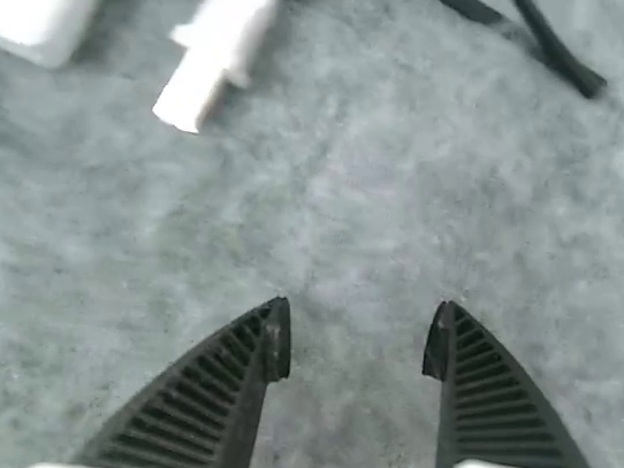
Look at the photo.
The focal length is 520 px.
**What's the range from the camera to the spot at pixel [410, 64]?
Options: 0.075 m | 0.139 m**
0.139 m

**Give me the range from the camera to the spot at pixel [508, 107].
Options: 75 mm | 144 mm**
144 mm

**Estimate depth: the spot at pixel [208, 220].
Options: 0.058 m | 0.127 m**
0.127 m

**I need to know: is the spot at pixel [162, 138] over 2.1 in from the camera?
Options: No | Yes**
Yes

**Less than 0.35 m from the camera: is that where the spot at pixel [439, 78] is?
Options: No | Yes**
Yes

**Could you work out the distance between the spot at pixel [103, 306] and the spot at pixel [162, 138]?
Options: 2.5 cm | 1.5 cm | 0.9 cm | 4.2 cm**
4.2 cm

